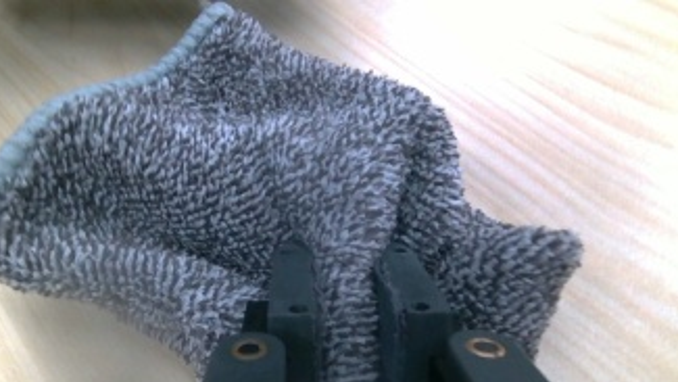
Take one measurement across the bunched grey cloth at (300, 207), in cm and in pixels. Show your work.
Actual size ≈ 8.0 cm
Opposite edges: (190, 361), (393, 80)
Size in the image = √((393 - 190)² + (361 - 80)²) = 347 px
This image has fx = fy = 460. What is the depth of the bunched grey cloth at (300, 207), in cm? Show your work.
Depth = focal length × actual size / size in the image = 460 × 8.0 / 347 = 10.6 cm
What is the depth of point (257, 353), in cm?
6.9
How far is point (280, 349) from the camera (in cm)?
6.9
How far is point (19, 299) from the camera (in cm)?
12.5
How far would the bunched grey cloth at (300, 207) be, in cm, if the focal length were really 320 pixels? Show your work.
Depth = focal length × actual size / size in the image = 320 × 8.0 / 347 = 7.4 cm
